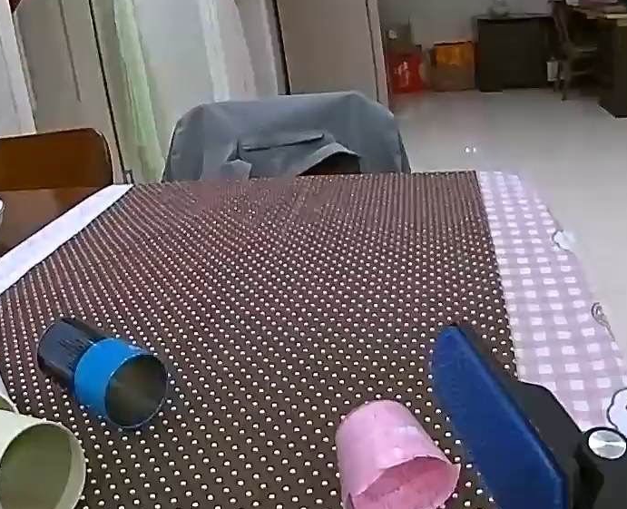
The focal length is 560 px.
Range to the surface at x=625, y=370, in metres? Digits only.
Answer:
0.419
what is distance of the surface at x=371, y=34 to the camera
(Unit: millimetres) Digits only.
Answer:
3778
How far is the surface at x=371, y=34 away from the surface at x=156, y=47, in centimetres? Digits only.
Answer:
187.2
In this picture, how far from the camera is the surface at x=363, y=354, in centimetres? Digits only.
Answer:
50.0
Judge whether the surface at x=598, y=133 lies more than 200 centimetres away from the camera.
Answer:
yes
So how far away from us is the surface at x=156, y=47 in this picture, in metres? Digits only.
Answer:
2.444
